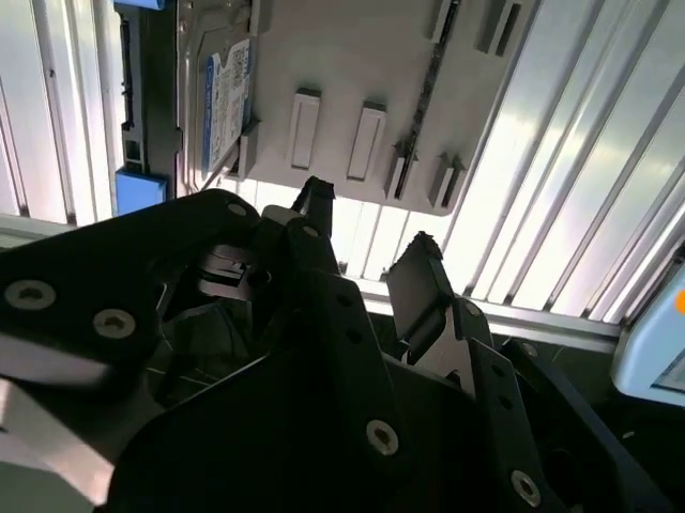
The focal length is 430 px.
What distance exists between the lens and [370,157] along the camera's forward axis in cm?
30.8

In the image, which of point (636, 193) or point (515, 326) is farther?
point (515, 326)

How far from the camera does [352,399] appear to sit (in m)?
0.066

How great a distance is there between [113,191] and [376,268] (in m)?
0.232

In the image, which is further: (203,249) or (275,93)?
(275,93)

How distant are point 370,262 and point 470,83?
165 millimetres

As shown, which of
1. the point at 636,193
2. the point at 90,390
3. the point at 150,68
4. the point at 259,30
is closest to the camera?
the point at 90,390

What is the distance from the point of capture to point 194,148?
18.5 centimetres

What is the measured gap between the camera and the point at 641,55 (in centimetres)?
28.4

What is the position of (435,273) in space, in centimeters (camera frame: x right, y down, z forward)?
(2.9, 0.6, 13.3)

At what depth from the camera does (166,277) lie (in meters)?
0.083

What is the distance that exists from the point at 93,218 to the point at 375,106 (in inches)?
10.05

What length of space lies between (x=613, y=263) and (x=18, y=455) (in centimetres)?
42.2

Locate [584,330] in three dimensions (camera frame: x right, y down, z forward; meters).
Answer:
(0.239, 0.075, 0.412)

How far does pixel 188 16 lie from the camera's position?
5.89 inches

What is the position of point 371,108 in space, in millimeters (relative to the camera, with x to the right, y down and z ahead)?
(22, -102, 297)

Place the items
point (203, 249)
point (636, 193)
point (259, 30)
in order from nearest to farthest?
1. point (203, 249)
2. point (259, 30)
3. point (636, 193)

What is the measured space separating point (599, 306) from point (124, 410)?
43.2cm

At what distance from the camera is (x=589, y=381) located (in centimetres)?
45.8

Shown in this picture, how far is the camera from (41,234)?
0.370 meters

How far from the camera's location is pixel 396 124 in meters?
0.305

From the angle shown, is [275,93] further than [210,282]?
Yes

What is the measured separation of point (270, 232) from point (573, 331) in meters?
0.398
